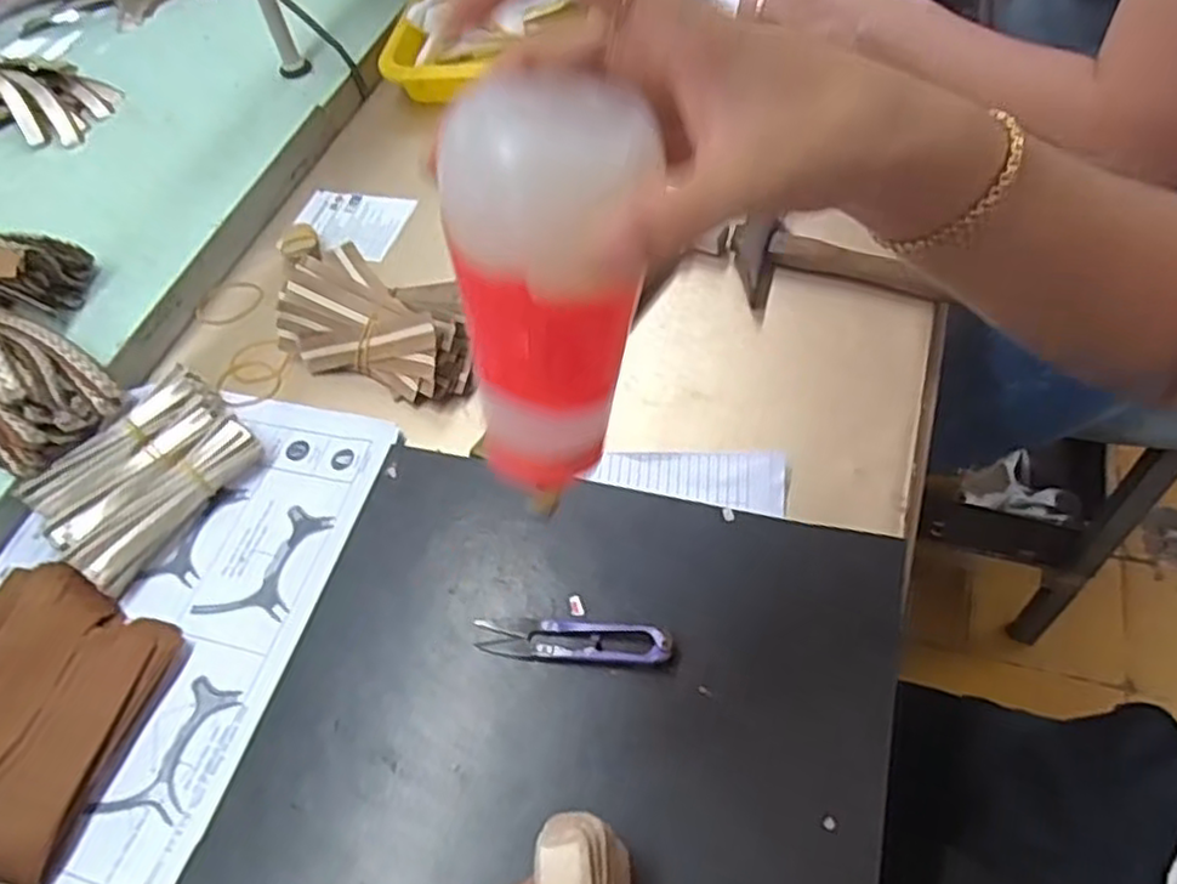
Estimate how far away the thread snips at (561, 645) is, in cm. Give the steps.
Endpoints: (476, 642), (674, 655)
Actual span ≈ 10.2 cm
Span in the image = √((674 - 476)² + (655 - 642)²) = 198 px
Focal length ≈ 820 px
Distance from the camera = focal length × actual span / span in the image = 820 × 10.2 / 198 = 42.2 cm
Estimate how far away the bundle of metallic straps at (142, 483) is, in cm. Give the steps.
Endpoints: (57, 555), (222, 397)
Actual span ≈ 14.6 cm
Span in the image = √((222 - 57)² + (555 - 397)²) = 228 px
Distance from the camera = focal length × actual span / span in the image = 820 × 14.6 / 228 = 52.5 cm
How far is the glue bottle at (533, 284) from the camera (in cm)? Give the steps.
Endpoints: (566, 73), (499, 476)
Actual span ≈ 13.0 cm
Span in the image = √((566 - 499)² + (476 - 73)²) = 409 px
Distance from the camera = focal length × actual span / span in the image = 820 × 13.0 / 409 = 26.1 cm
